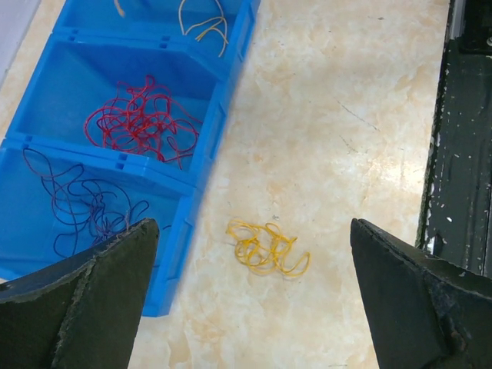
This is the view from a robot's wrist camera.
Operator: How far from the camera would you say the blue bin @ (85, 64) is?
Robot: It's roughly 47.1 centimeters from the lens.
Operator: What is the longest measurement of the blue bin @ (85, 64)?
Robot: Around 25.0 centimeters, longest side.
